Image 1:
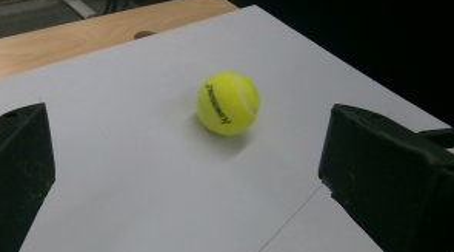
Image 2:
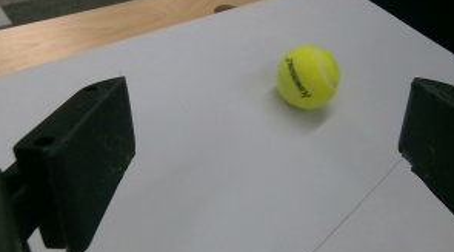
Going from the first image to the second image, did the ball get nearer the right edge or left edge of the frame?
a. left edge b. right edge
b
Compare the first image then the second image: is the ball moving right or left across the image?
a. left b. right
b
